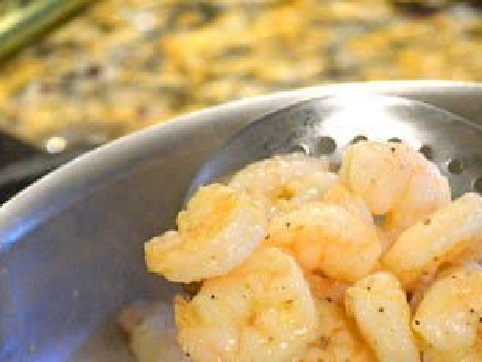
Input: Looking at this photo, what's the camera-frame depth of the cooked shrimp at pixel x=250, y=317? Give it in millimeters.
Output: 666
